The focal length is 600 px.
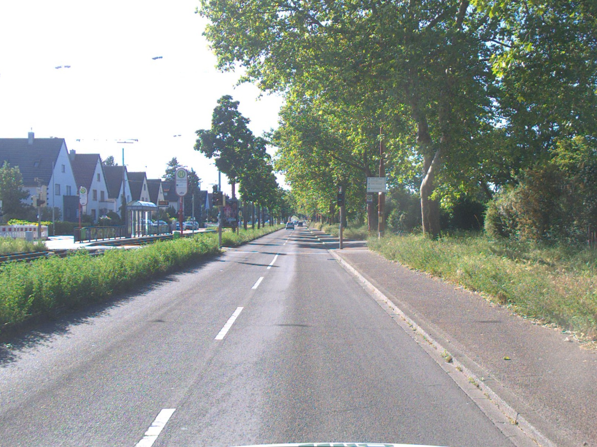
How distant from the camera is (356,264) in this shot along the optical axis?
19503 millimetres

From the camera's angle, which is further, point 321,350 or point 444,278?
point 444,278

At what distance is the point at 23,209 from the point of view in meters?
67.8

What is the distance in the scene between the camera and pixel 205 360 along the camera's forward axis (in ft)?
22.0

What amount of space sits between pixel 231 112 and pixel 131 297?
120ft

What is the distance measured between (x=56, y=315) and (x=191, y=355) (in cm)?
340

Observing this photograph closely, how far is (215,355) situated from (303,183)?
214 ft

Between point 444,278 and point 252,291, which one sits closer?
point 252,291

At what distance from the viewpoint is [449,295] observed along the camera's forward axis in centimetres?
1151

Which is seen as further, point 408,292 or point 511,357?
point 408,292

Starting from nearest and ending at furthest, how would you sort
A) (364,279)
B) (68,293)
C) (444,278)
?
(68,293) → (444,278) → (364,279)

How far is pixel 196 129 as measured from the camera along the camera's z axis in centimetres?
4612

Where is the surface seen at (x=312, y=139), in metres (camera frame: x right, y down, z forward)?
(0.95, -5.57, 41.64)

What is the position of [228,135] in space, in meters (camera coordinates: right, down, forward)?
(-5.43, -6.54, 46.97)

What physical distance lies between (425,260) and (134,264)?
8.14 m

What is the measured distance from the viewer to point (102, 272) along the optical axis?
1249 cm

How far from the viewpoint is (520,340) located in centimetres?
730

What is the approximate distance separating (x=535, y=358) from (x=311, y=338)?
9.25 ft

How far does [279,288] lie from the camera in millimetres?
13695

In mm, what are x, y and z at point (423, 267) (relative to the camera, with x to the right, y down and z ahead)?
(3593, 1211, 17253)

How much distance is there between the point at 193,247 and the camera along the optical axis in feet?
70.8

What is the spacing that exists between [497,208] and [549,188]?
3.97 m

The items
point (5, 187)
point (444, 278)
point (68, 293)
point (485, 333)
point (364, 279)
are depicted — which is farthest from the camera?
point (5, 187)
